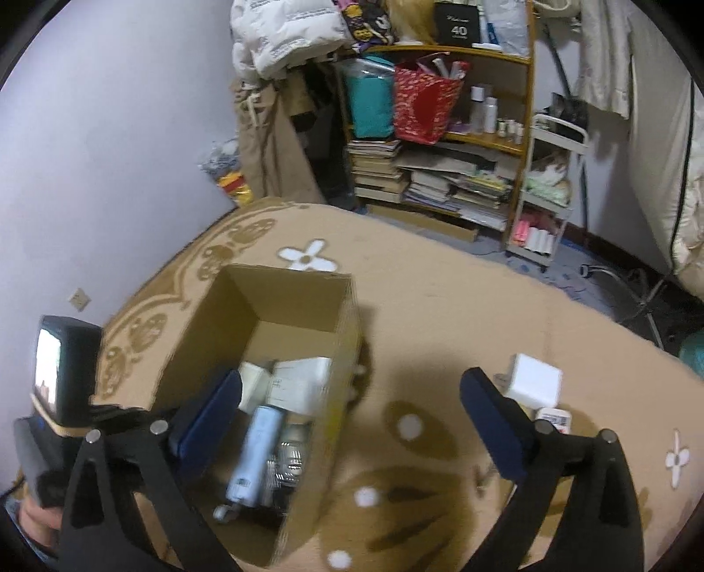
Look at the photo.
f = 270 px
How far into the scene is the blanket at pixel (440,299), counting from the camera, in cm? 34.5 cm
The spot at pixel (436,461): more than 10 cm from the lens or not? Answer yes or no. yes
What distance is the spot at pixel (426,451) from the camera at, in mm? 230 mm
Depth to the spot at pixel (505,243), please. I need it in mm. 935 mm
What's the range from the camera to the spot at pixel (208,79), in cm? 82.4 cm
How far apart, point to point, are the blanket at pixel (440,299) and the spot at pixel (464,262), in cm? 8.8 cm
